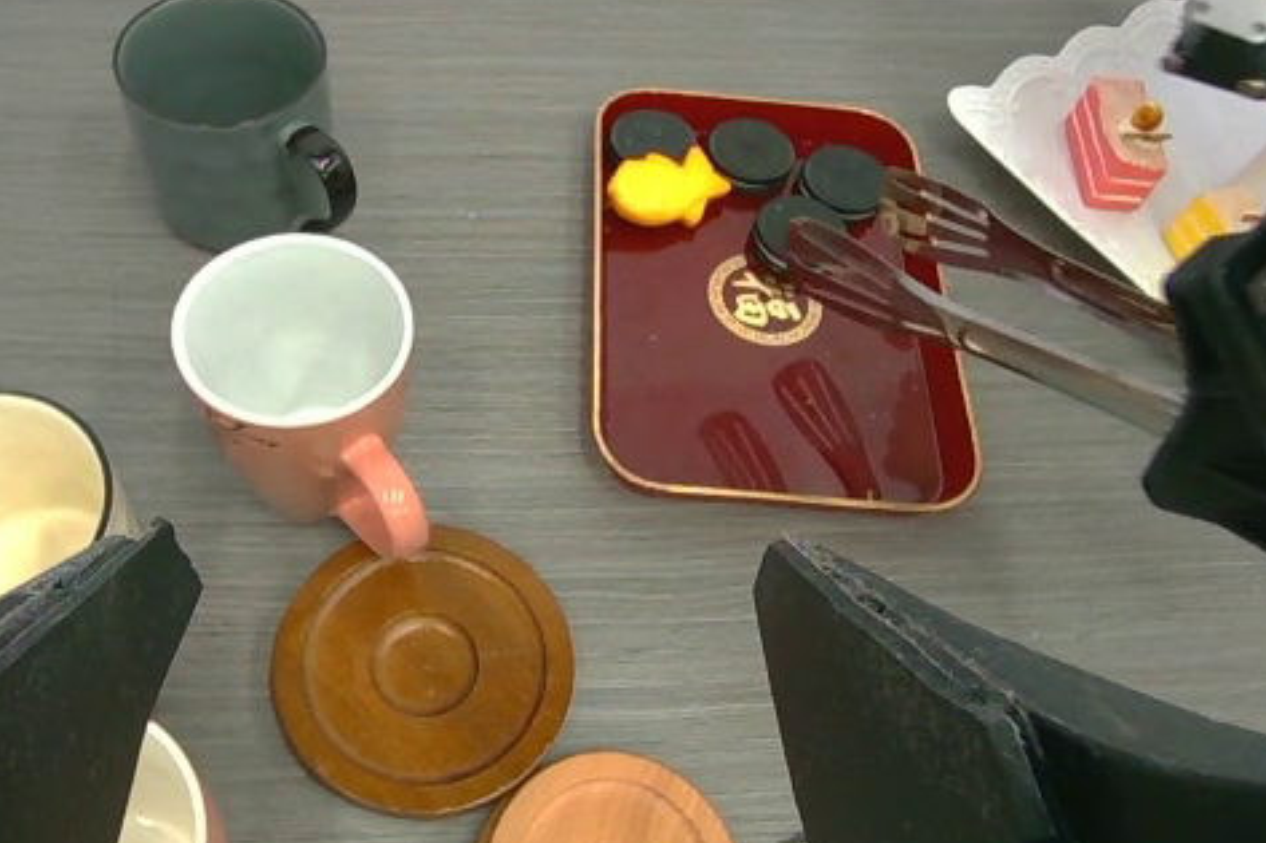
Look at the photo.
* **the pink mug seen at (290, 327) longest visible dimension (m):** 0.109
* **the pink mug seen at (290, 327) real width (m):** 0.066
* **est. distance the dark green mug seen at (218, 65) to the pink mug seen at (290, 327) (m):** 0.162
